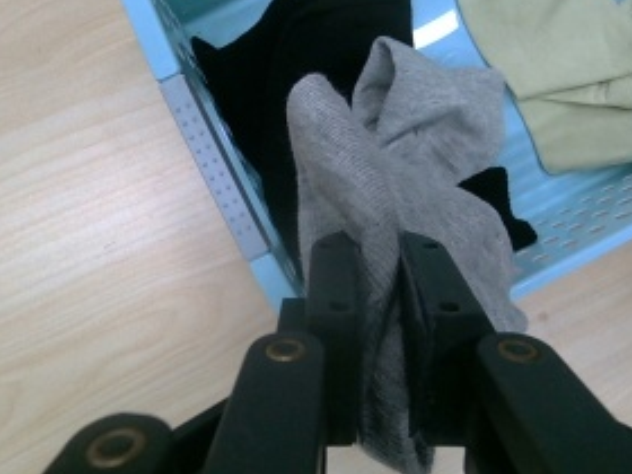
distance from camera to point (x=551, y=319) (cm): 30
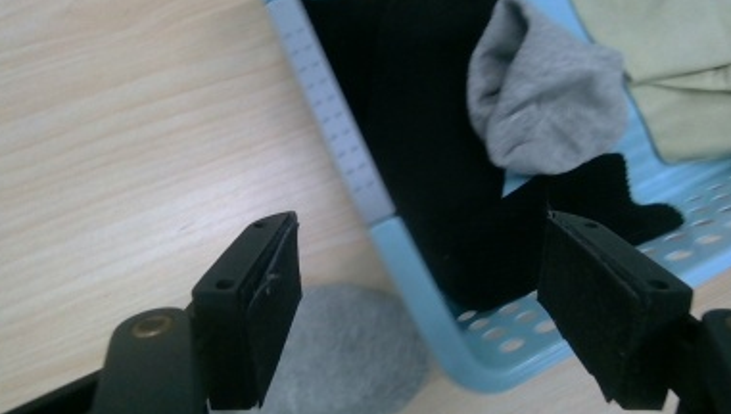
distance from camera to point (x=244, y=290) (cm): 7
